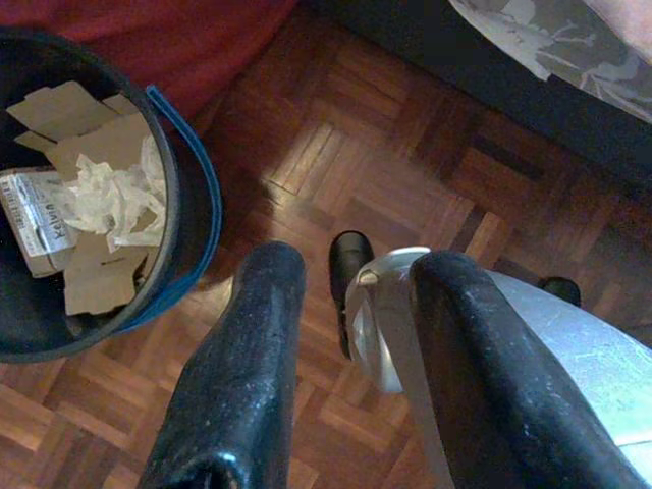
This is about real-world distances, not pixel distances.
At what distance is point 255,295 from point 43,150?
0.58m

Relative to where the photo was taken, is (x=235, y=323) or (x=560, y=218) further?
(x=560, y=218)

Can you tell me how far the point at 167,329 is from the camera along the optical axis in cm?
65.9

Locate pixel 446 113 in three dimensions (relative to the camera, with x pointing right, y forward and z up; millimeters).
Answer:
(188, 632, 206)

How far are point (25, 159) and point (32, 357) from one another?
10.86 inches

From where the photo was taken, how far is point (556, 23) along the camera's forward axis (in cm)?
39.5

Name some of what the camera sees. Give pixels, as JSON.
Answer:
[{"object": "dark bin", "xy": [187, 194]}]

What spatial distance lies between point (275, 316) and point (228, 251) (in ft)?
1.97

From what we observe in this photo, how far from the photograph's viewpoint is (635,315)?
0.64 meters

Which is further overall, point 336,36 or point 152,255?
point 336,36

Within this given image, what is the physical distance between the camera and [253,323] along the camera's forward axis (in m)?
0.07

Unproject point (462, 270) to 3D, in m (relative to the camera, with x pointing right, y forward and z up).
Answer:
(0.028, 0.084, -0.005)

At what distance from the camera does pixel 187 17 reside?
477mm

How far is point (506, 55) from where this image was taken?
1.548 ft

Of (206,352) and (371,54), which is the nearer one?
(206,352)

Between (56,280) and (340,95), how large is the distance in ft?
1.57

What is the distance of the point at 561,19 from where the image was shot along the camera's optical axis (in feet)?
1.27

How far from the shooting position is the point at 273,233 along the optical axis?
64.8 centimetres
